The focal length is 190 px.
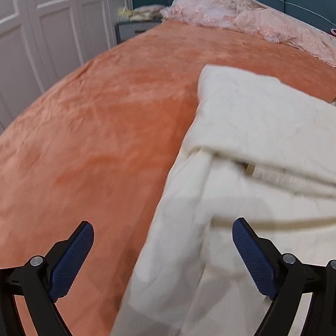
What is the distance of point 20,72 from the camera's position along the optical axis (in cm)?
64.5

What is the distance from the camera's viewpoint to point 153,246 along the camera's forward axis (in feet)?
0.413

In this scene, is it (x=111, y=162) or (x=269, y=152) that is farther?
(x=111, y=162)

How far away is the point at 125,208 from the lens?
16.9 centimetres

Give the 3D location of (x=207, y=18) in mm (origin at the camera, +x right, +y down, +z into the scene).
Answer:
(241, -865, 820)

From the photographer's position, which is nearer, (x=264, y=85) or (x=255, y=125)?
(x=255, y=125)

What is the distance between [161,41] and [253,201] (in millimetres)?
627

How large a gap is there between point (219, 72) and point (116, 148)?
0.202m

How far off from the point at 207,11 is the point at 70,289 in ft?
4.226

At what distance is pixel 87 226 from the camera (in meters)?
0.098

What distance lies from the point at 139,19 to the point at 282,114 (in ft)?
5.040

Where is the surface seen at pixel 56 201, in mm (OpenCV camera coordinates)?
(-115, 35, 170)

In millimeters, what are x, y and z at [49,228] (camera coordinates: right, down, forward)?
(-114, 59, 150)

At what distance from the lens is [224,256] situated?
0.391 feet

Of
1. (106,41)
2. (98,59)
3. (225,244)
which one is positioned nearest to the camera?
(225,244)

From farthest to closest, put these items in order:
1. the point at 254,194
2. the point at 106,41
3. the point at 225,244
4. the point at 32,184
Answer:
the point at 106,41 > the point at 32,184 > the point at 254,194 > the point at 225,244

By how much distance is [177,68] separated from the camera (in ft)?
1.260

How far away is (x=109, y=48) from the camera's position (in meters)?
1.310

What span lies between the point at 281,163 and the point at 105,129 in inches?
8.48

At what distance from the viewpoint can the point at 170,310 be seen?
9.4 centimetres

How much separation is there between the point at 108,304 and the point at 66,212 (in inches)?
3.80

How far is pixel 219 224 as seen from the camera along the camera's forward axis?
13.8cm
